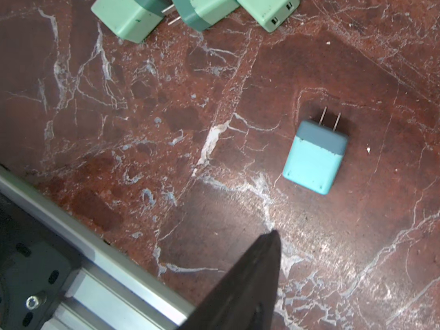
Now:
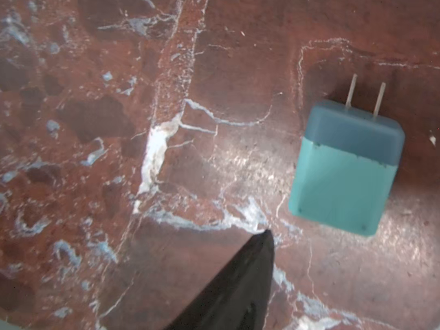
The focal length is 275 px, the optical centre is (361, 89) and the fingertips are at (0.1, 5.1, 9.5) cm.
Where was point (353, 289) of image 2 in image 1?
[314, 237]
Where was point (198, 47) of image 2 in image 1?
[245, 85]
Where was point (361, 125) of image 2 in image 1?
[326, 132]
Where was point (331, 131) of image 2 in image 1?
[309, 133]
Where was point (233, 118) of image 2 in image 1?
[258, 126]
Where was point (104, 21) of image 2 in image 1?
[198, 66]
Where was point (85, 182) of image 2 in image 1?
[168, 154]
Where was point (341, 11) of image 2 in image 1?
[324, 73]
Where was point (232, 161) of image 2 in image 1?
[253, 150]
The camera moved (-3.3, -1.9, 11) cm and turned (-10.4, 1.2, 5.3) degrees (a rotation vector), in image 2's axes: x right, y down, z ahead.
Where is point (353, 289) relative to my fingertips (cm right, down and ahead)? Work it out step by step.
Match in image 1: (314, 237)
Lens distortion: small
With the camera's turn undone = (314, 237) rotated by (10.4, -1.2, -5.3) degrees = (323, 182)
Disparity in y = 182 - 289 = -107 px
Pixels from centre = 182 - 89 = 93 px
Depth = (focal length * move down - pixels from centre * move ahead) / disparity = (275 * (-1.9) - 93 * 11) / (-107) = (-522.5 - 1023) / (-107) = -1545.5 / (-107) = 14.4 cm
Right of the camera ~ -0.4 cm
Down from the camera ~ 9.7 cm
Offset = (right, down, depth) - fingertips = (-0.4, 9.7, 14.4) - (0.1, 5.1, 9.5) = (-0.5, 4.6, 4.9) cm
If I closed now, would that point be between the fingertips? no
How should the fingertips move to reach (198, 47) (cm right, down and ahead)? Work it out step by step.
Match in image 1: (245, 85)
Lens distortion: small
With the camera's turn undone = (245, 85) rotated by (10.4, -1.2, -5.3) degrees = (234, 46)
Disparity in x = 234 - 198 = 36 px
Pixels from centre = 234 - 361 = -127 px
Depth = (focal length * move right - pixels from centre * move ahead) / disparity = (275 * (-3.3) - (-127) * 11) / 36 = (-907.5 - (-1397)) / 36 = 489.5 / 36 = 13.6 cm
Right of the camera = (x - centre x) * depth / focal length = (198 - 361) * 13.6 / 275 = -8.1 cm
Down from the camera = (y - centre y) * depth / focal length = (47 - 89) * 13.6 / 275 = -2.1 cm
Offset = (right, down, depth) - fingertips = (-8.1, -2.1, 13.6) - (0.1, 5.1, 9.5) = (-8.2, -7.2, 4.1) cm
If I closed now, would that point be between the fingertips? no
